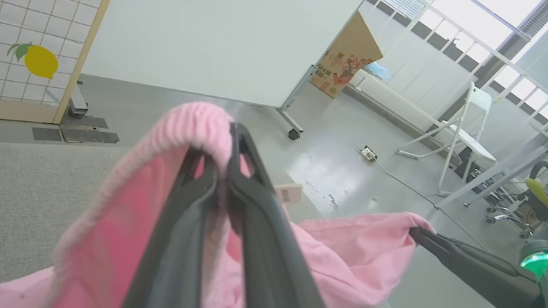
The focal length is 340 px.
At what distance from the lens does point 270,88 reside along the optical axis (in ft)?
5.32

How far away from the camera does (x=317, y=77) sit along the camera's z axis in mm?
2900

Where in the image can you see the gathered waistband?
[181,133]

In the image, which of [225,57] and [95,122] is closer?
[95,122]

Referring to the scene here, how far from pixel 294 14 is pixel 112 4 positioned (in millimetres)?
736

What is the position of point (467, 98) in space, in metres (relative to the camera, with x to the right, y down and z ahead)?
(1.368, -0.411, 2.634)

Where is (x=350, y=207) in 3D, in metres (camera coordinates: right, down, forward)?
(0.333, 0.232, 1.632)

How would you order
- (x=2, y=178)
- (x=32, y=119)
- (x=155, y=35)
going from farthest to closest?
1. (x=155, y=35)
2. (x=32, y=119)
3. (x=2, y=178)

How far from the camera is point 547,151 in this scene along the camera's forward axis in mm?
2463

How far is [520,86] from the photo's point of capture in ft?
10.93

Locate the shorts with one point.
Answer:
(43, 295)

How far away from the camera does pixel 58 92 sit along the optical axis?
0.79 metres

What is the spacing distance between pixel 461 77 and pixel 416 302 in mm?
2694

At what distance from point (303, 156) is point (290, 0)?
2.590 feet

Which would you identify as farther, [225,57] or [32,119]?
[225,57]

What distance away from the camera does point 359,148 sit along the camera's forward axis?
7.636ft

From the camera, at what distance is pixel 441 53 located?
338.1 centimetres

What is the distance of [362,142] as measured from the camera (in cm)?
244.5

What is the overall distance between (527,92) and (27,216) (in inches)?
156.46
